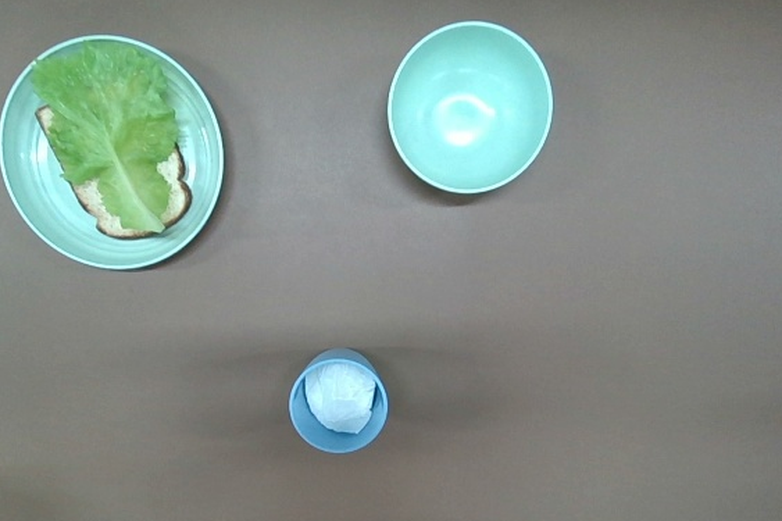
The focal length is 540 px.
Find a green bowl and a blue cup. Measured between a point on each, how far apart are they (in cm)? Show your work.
Green bowl: at (470, 100), depth ≈ 47.4 cm
Blue cup: at (318, 435), depth ≈ 47.3 cm
Difference in the image plane ≈ 32.4 cm
Depth difference = 47.4 − 47.3 = 0.1 cm
Total distance = √(difference in the image plane² + depth difference²) = √(32.4² + 0.1²) = 32.4 cm
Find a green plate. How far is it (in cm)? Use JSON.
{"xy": [43, 197], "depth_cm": 49.1}
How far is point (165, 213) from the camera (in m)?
0.48
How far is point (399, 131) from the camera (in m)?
0.46
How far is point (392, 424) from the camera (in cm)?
54.3
